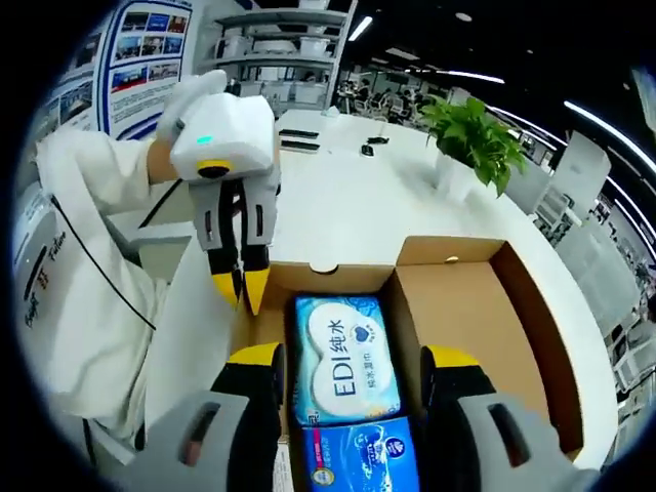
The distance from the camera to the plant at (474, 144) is 18 inches.
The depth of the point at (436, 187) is 25 inches.
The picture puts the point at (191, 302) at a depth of 9 inches.
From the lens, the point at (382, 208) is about 19 inches away.
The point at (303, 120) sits 40 inches from the camera.
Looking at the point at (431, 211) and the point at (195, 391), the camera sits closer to the point at (195, 391).
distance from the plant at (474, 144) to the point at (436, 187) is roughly 8 inches
